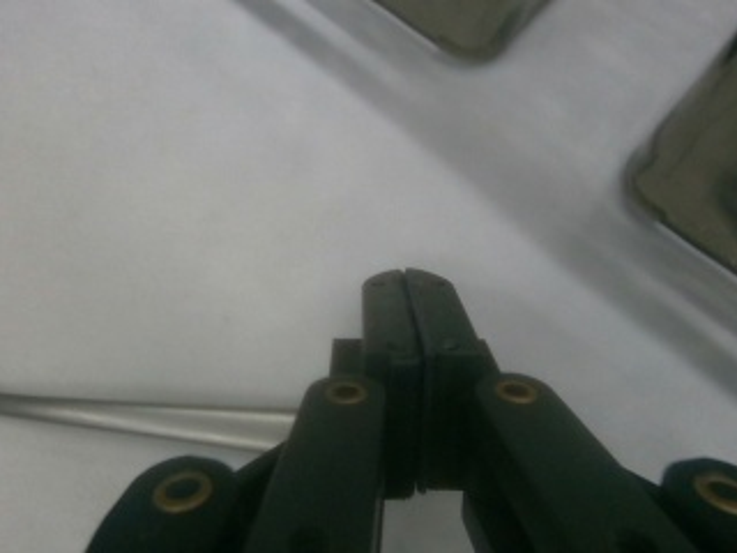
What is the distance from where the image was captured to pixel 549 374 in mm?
113

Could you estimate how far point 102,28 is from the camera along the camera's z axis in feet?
0.47

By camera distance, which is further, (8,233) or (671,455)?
(8,233)

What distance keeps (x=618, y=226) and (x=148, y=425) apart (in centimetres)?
12.0

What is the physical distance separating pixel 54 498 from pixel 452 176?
121mm

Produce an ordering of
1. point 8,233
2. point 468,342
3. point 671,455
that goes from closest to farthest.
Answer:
point 468,342 < point 671,455 < point 8,233

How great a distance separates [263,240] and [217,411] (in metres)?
0.04

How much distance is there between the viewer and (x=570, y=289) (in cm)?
11.7

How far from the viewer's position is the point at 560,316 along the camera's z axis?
0.380ft

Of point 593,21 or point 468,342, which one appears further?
point 593,21

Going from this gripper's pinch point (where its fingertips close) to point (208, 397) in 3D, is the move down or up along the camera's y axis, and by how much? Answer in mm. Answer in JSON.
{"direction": "down", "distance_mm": 20}

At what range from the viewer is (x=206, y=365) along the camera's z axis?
11.8 cm

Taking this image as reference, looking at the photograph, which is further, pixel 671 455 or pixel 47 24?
pixel 47 24

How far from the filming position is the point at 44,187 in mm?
132

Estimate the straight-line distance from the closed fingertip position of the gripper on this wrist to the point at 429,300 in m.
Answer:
0.02

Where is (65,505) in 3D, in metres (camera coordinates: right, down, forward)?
(-0.069, 0.052, 0.112)

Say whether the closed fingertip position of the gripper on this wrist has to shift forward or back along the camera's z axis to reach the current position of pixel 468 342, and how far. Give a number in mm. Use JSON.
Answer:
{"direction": "back", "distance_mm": 34}

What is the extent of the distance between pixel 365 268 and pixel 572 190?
54mm

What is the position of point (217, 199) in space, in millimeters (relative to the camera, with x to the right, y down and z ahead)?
(-39, -20, 128)

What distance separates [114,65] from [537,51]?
11.8 centimetres

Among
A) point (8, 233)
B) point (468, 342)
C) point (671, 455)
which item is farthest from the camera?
point (8, 233)

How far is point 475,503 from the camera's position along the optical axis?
0.07 m

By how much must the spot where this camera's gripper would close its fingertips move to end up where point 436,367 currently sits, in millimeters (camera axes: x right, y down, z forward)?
(4, 5, -37)

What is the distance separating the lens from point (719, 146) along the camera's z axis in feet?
0.30

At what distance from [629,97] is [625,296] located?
52 mm

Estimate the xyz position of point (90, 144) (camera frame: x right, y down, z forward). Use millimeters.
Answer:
(-76, -36, 135)

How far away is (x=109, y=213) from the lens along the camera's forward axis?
12.9 centimetres
